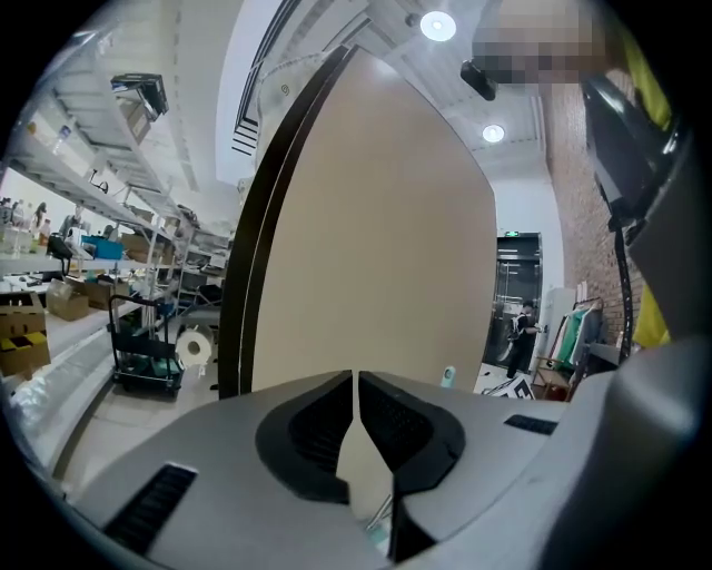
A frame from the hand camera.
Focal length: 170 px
The camera sees the spot at pixel (502, 363) at a depth of 132 inches.
Along the camera's viewing axis, the spot at pixel (510, 306) is 137 inches out.
The spot at pixel (409, 135) sits 12 inches from the camera.
